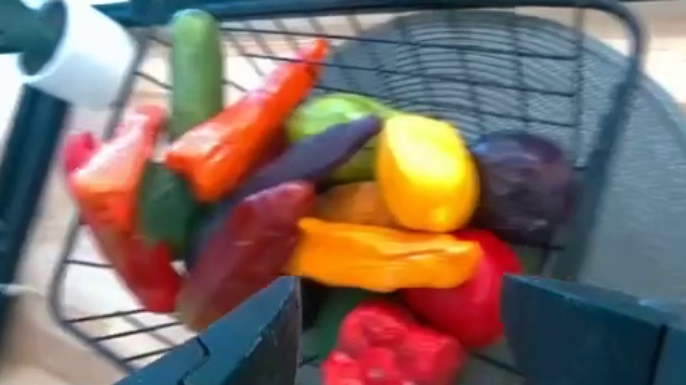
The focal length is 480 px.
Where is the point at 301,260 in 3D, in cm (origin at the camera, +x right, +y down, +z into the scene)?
(-2.3, 3.8, 26.8)

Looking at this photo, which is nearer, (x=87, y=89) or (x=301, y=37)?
(x=301, y=37)

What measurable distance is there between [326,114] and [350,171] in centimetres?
4.1

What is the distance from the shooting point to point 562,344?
0.077 meters

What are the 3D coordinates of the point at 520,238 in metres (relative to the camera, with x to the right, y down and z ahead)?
(0.098, 0.025, 0.259)

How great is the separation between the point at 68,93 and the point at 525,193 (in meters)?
0.474

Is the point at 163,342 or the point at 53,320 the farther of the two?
the point at 53,320

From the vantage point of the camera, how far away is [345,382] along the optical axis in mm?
243

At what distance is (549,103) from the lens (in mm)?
306

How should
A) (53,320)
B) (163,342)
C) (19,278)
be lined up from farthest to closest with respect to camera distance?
(19,278) → (53,320) → (163,342)

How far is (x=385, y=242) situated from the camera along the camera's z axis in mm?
250

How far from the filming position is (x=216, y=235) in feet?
0.885

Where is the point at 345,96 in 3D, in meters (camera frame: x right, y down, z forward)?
(0.002, -0.063, 0.318)

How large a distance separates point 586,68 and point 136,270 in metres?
0.312

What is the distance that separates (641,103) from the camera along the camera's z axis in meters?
0.280

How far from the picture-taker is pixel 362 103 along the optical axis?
31.2cm

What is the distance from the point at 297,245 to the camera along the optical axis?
266 millimetres

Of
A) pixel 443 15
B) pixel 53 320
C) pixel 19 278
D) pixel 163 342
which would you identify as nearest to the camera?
pixel 443 15

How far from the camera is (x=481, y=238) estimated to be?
9.96 inches

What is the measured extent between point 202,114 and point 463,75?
0.594 feet

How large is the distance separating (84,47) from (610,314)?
1.761 feet

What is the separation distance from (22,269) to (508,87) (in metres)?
0.537

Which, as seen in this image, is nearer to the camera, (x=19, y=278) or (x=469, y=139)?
(x=469, y=139)
